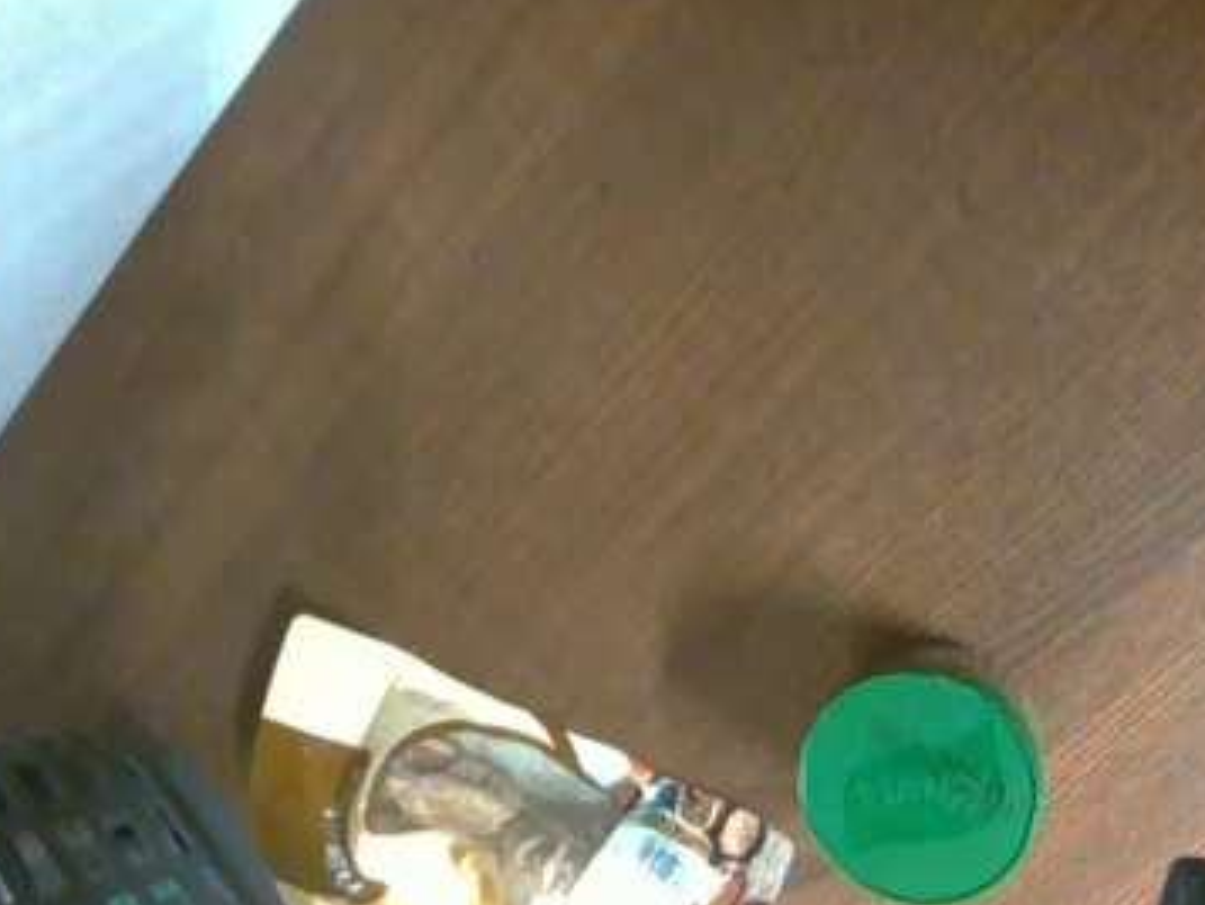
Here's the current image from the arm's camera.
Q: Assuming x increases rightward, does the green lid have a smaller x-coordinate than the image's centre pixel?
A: No.
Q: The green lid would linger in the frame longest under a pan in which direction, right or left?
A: Right.
